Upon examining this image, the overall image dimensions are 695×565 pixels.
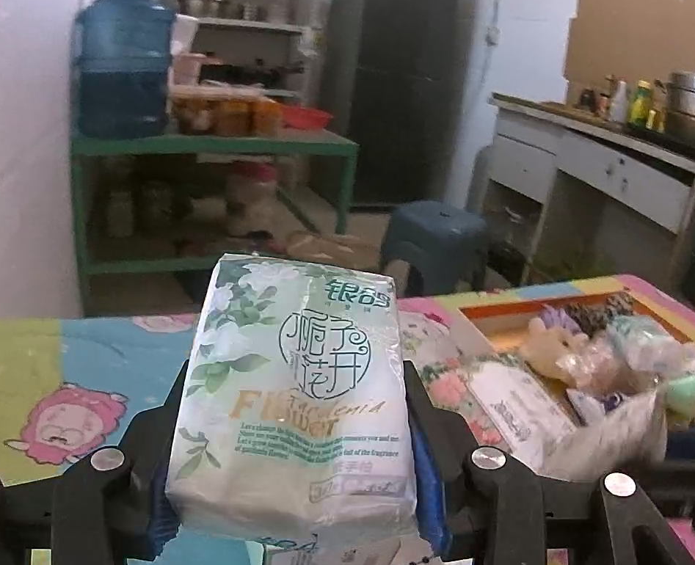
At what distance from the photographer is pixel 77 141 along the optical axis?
978mm

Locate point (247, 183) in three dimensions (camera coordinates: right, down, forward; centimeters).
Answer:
(-41.3, -41.2, 182.2)

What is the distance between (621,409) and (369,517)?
0.241 feet

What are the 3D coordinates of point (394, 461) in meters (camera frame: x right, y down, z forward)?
(0.011, 0.039, 0.093)

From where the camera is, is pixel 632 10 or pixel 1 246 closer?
pixel 1 246

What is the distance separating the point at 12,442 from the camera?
228 millimetres

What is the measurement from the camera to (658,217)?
102.3 centimetres

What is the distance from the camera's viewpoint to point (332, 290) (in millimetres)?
124

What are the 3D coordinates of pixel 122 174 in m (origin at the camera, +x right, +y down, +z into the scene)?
(-0.981, -0.469, 1.775)

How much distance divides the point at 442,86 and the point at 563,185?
4.162 ft

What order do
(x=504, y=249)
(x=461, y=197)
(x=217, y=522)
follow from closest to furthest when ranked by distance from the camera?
(x=217, y=522)
(x=504, y=249)
(x=461, y=197)

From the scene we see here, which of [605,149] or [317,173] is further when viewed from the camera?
[317,173]

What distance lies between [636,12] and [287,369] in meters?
2.087

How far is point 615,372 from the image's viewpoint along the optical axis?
0.339m

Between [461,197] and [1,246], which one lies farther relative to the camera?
[461,197]

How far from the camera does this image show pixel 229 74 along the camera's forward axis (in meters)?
2.122

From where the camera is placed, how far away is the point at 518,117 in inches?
57.65

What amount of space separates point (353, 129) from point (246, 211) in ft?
2.565

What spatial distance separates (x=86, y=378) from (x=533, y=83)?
2284mm

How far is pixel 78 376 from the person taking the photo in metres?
0.303

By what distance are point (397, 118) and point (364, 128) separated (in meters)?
0.205

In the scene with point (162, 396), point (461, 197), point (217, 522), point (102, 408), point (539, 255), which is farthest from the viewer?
point (461, 197)

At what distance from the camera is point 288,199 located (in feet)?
6.219
